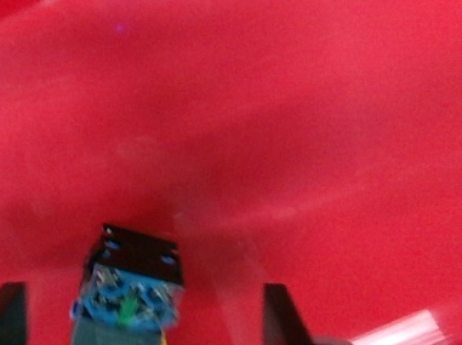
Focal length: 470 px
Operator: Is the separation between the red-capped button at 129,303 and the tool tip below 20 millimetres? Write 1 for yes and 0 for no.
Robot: 1
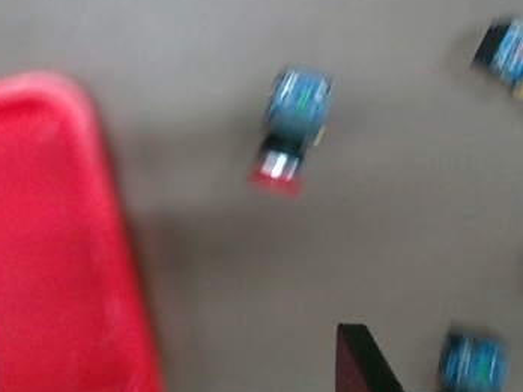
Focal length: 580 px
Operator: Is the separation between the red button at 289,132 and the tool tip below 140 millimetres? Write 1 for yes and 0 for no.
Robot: 0
